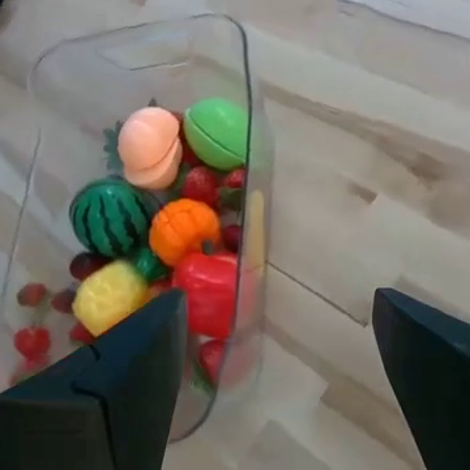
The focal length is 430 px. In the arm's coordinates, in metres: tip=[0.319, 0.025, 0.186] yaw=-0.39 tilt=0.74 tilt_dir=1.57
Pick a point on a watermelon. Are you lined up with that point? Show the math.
Watermelon: pixel (112, 209)
Where the gripper would land, going straight down: (362, 344)
Error right in the picture ≈ -0.164 m
Error up in the picture ≈ 0.094 m
Picture right, in the arm's axes = (cos(yaw), sin(yaw)) = (cos(-0.39), sin(-0.39)) = (0.925, -0.380)
Picture up, in the arm's axes = (-sin(yaw), cos(yaw)) = (0.380, 0.925)
Move = error right · picture right + error up · picture up = -0.164 · (0.925, -0.380) + 0.094 · (0.380, 0.925) = (-0.116, 0.149) m
New position = tip + move = (0.319, 0.025) + (-0.116, 0.149) = (0.203, 0.174) m
Distance to move = √((-0.116)² + 0.149²) = 0.189 m
Lined up (within 0.02 m)? 0.189 ≥ 0.02, so no
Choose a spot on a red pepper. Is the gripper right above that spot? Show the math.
Red pepper: pixel (205, 272)
Where the gripper would land, going straight down: (362, 344)
Error right in the picture ≈ -0.089 m
Error up in the picture ≈ 0.043 m
Picture right, in the arm's axes = (cos(yaw), sin(yaw)) = (cos(-0.39), sin(-0.39)) = (0.925, -0.380)
Picture up, in the arm's axes = (-sin(yaw), cos(yaw)) = (0.380, 0.925)
Move = error right · picture right + error up · picture up = -0.089 · (0.925, -0.380) + 0.043 · (0.380, 0.925) = (-0.066, 0.074) m
New position = tip + move = (0.319, 0.025) + (-0.066, 0.074) = (0.253, 0.099) m
Distance to move = √((-0.066)² + 0.074²) = 0.099 m
Lined up (within 0.02 m)? 0.099 ≥ 0.02, so no
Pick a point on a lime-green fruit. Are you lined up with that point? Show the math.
Lime-green fruit: pixel (214, 116)
Where the gripper would land, going straight down: (362, 344)
Error right in the picture ≈ -0.093 m
Error up in the picture ≈ 0.165 m
Picture right, in the arm's axes = (cos(yaw), sin(yaw)) = (cos(-0.39), sin(-0.39)) = (0.925, -0.380)
Picture up, in the arm's axes = (-sin(yaw), cos(yaw)) = (0.380, 0.925)
Move = error right · picture right + error up · picture up = -0.093 · (0.925, -0.380) + 0.165 · (0.380, 0.925) = (-0.023, 0.188) m
New position = tip + move = (0.319, 0.025) + (-0.023, 0.188) = (0.296, 0.213) m
Distance to move = √((-0.023)² + 0.188²) = 0.189 m
Lined up (within 0.02 m)? 0.189 ≥ 0.02, so no
